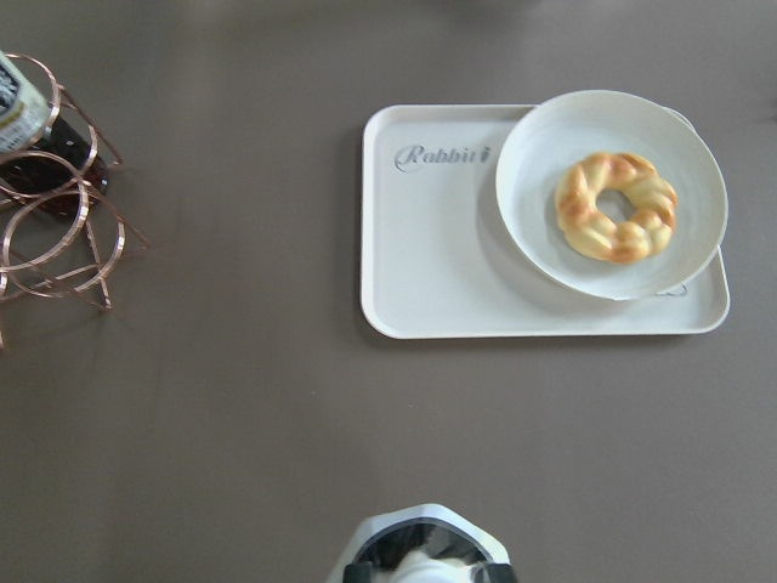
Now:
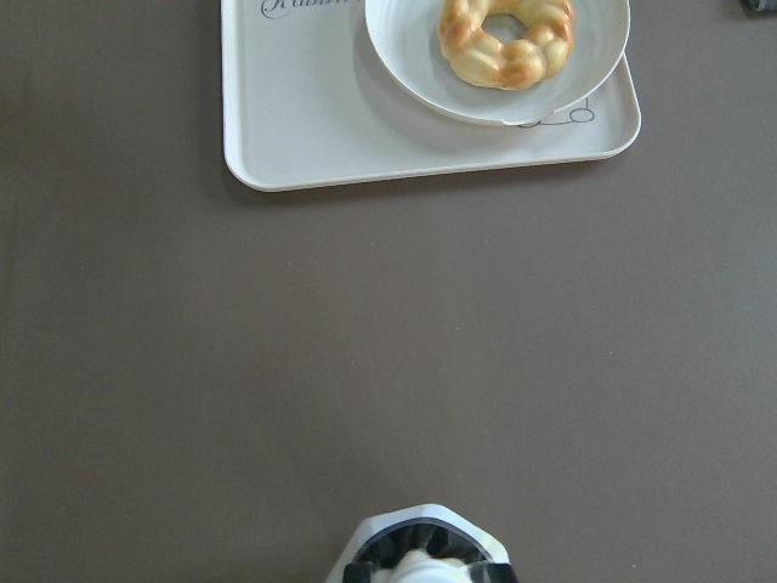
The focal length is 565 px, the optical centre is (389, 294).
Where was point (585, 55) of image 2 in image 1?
[682, 236]
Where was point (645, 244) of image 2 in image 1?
[726, 417]
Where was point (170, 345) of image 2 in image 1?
[306, 476]
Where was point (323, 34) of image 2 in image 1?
[449, 191]
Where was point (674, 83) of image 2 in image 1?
[756, 266]
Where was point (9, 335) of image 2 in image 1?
[160, 453]
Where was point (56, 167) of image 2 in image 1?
[205, 294]
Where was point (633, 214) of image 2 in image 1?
[716, 388]
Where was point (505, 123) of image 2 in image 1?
[612, 298]
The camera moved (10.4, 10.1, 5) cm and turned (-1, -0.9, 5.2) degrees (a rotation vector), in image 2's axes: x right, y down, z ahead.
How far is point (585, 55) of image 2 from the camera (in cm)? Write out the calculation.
In image 1: (682, 236)
Lens distortion: small
Without the rotation = (682, 236) rotated by (1, 0.9, -5.2) degrees = (687, 198)
Disparity in y = 198 - 55 = 143 px
Pixels from centre = 198 - 294 = -96 px
Depth = (focal length * move down - pixels from centre * move ahead) / disparity = (565 * 10.1 - (-96) * 5) / 143 = (5706.5 - (-480)) / 143 = 6186.5 / 143 = 43.3 cm
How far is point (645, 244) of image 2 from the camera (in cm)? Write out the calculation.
In image 1: (726, 417)
Lens distortion: small
Without the rotation = (726, 417) rotated by (1, 0.9, -5.2) degrees = (746, 376)
Disparity in y = 376 - 244 = 132 px
Pixels from centre = 376 - 294 = 82 px
Depth = (focal length * move down - pixels from centre * move ahead) / disparity = (565 * 10.1 - 82 * 5) / 132 = (5706.5 - 410) / 132 = 5296.5 / 132 = 40.1 cm
